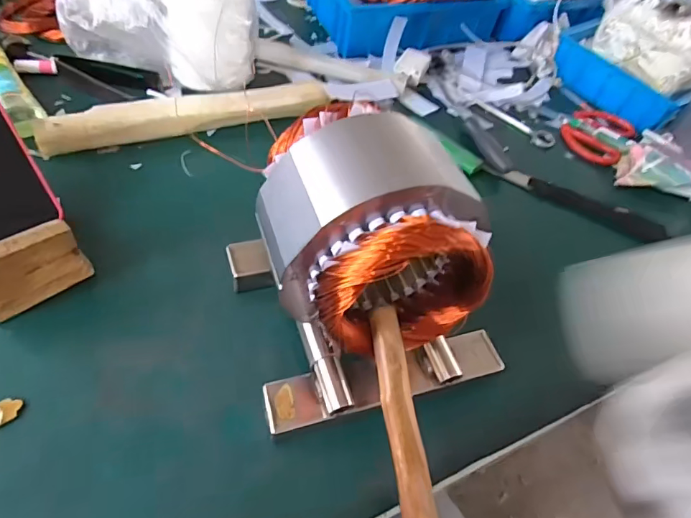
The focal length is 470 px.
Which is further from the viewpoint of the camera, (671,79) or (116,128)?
(671,79)

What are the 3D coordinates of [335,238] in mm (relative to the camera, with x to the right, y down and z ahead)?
(-7, -13, 290)

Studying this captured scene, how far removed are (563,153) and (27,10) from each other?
2.488 feet

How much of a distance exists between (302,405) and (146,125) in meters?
0.36

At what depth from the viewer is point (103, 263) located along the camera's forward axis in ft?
1.38

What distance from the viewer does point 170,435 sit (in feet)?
1.12

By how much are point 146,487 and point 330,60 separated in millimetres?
572

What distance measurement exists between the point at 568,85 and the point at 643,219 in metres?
0.26

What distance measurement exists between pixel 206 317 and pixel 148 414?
90 mm

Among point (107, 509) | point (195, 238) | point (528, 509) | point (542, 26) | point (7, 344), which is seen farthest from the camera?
point (528, 509)

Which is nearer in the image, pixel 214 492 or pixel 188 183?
pixel 214 492

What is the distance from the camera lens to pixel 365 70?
66.9 centimetres

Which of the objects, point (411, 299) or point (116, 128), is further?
point (116, 128)

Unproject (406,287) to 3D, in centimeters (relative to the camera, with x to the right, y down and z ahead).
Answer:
(4.7, 2.1, 36.6)

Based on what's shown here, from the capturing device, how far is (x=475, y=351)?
39.7cm

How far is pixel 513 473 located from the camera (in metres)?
1.07

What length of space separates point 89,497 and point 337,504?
171 mm

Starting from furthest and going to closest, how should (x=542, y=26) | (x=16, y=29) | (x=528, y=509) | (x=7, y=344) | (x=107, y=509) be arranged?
(x=528, y=509) → (x=542, y=26) → (x=16, y=29) → (x=7, y=344) → (x=107, y=509)

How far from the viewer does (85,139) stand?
494 millimetres

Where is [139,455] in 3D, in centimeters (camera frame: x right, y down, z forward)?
(-14.7, 14.0, 33.3)

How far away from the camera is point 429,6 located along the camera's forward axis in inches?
26.68

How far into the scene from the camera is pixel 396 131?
322 mm

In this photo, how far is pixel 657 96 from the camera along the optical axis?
24.98 inches
